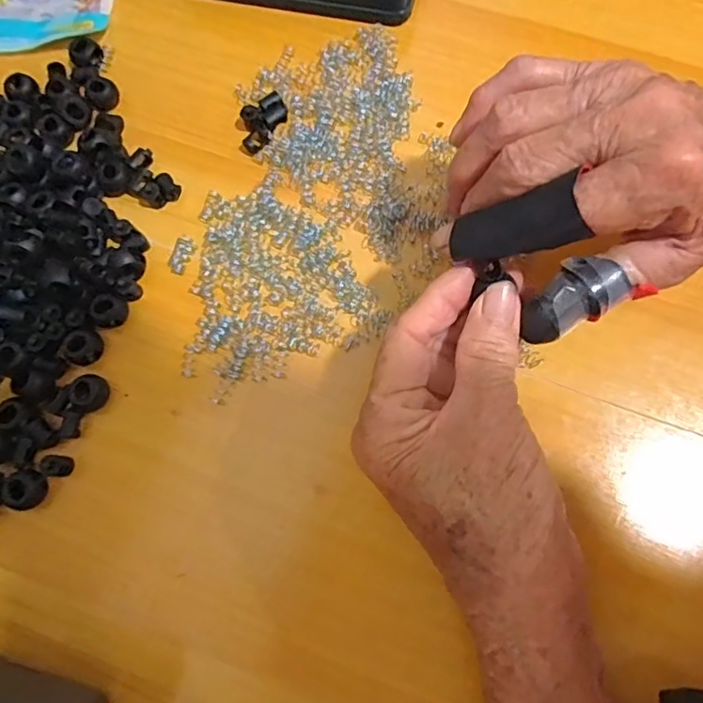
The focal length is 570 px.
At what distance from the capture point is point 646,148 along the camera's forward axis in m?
0.17

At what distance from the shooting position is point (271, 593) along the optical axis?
262mm

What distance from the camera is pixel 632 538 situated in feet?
0.82

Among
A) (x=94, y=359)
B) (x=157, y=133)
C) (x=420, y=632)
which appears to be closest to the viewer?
(x=420, y=632)

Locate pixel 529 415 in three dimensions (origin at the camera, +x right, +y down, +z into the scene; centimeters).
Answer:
(8.5, 3.0, 26.6)

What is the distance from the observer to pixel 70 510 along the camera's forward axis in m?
0.28

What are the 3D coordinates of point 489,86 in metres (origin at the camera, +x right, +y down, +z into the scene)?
(0.055, -0.105, 0.217)

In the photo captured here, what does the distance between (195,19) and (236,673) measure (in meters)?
0.35

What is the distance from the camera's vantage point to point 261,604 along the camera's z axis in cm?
26.1

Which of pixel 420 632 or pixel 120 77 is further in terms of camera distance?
pixel 120 77

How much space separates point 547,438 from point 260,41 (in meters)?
0.28

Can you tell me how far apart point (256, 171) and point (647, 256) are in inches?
8.10

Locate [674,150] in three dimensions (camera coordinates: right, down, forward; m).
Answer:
(0.102, -0.064, 0.170)

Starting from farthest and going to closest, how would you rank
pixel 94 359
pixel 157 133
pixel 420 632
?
pixel 157 133, pixel 94 359, pixel 420 632

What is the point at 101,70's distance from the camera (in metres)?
0.34

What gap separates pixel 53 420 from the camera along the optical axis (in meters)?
0.29

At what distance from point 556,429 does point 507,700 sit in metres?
0.12

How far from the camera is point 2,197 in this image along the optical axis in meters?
0.30

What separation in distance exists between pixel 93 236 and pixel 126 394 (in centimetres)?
8.3

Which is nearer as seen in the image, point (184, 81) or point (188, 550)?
point (188, 550)

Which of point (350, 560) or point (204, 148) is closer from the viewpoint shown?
point (350, 560)

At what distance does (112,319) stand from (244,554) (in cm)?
13.4

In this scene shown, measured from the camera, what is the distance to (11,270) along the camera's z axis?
0.29m
